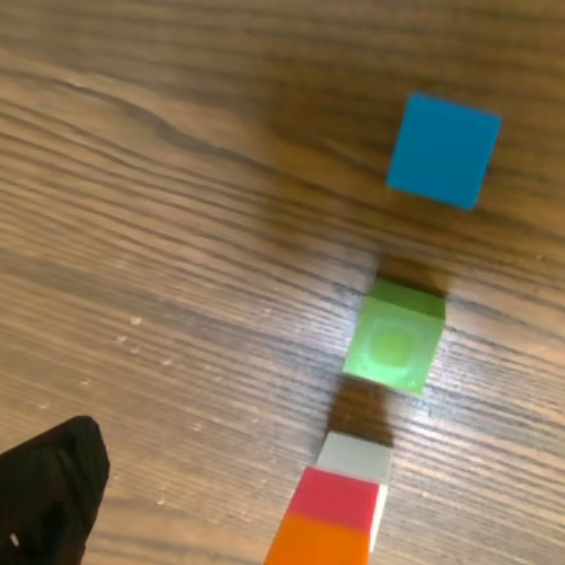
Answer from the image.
- how far r the fingers from the green cube seen at (394,333)
A: 12 centimetres
B: 6 centimetres
- B: 6 centimetres
- find the forward offset of the orange-red-white cubes seen at (336,499) from the fingertips along the approach axis
A: 2 centimetres
B: 1 centimetre
C: 3 centimetres
- C: 3 centimetres
- Report the distance the blue cube seen at (443,149) lies ahead of the fingertips along the gripper's heading.
A: 52 centimetres
B: 15 centimetres
C: 8 centimetres
D: 28 centimetres
- C: 8 centimetres
- I need to point straight at the orange-red-white cubes seen at (336,499). How much left/right, how much up/down?
A: 0 centimetres to the left and 6 centimetres down
B: 0 centimetres to the left and 6 centimetres up
- A: 0 centimetres to the left and 6 centimetres down
- What left/right and up/down correction puts the blue cube seen at (443,149) dead ahead of the jaws?
A: 3 centimetres to the right and 4 centimetres up
B: 3 centimetres to the right and 4 centimetres down
C: 3 centimetres to the left and 4 centimetres down
D: 3 centimetres to the left and 4 centimetres up
- A: 3 centimetres to the right and 4 centimetres up
